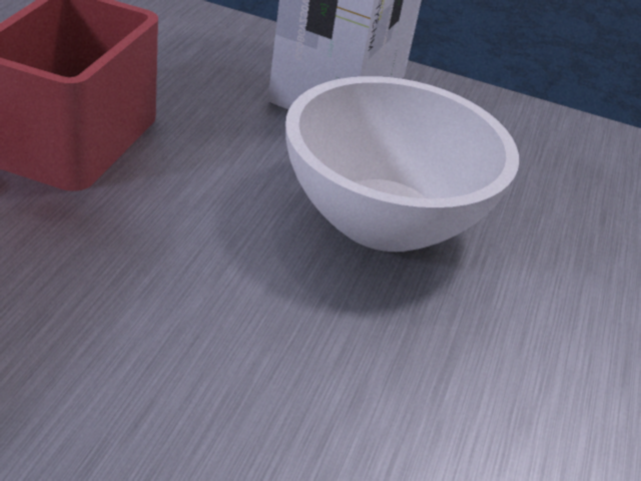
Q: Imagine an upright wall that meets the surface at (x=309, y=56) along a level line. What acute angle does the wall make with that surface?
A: 0 degrees.
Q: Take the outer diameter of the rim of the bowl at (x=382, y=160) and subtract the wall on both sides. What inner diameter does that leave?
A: 0.078m.
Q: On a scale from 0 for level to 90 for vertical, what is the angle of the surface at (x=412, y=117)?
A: 68 degrees.
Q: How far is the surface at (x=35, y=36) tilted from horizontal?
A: 90 degrees.
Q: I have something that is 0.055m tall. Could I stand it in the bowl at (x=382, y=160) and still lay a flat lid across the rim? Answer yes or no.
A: No.
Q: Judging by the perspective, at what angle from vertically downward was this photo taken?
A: 51 degrees.
